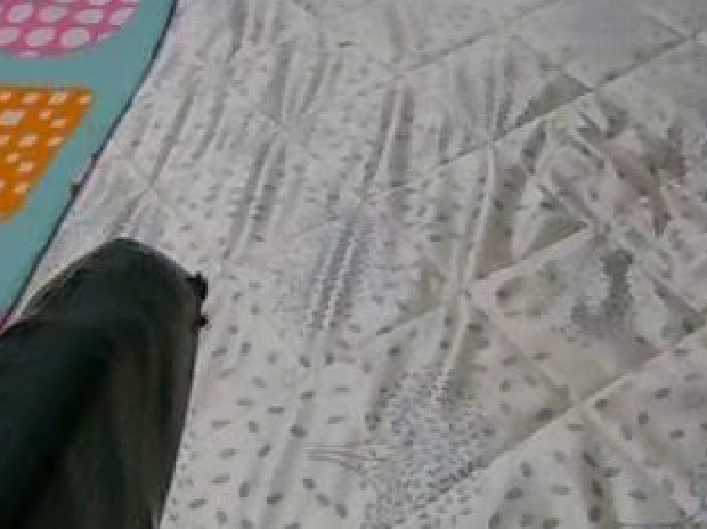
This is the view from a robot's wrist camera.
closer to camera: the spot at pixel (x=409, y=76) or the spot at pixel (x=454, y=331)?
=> the spot at pixel (x=454, y=331)
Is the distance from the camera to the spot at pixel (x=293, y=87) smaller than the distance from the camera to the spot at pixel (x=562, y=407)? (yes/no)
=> no
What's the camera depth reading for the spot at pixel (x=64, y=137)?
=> 672 mm
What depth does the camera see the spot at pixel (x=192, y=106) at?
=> 683 mm
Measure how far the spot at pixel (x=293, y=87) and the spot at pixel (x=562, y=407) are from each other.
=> 325 mm
